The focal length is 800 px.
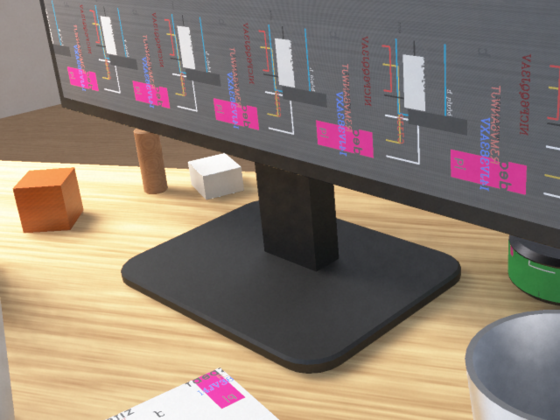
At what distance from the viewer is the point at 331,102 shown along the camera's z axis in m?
0.498

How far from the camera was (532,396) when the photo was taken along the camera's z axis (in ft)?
1.166

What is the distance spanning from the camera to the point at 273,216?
0.597m

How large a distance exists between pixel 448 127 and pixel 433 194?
4.4 cm

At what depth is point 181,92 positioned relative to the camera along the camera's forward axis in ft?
1.995

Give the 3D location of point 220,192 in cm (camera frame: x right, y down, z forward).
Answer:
(-5.6, -1.6, 75.3)

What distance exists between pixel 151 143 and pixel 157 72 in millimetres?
141

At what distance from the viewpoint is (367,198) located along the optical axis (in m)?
0.720

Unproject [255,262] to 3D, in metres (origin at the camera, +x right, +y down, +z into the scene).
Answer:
(-0.019, 0.039, 0.606)

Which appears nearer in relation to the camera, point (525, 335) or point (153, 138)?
point (525, 335)

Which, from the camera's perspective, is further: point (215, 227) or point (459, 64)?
point (215, 227)

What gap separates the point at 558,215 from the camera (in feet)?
1.342

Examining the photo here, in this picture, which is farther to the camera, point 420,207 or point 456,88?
point 420,207

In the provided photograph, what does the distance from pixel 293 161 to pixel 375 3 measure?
135 mm

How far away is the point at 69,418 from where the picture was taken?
0.469 metres

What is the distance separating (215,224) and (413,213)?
16.8cm

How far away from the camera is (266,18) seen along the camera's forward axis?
20.20 inches
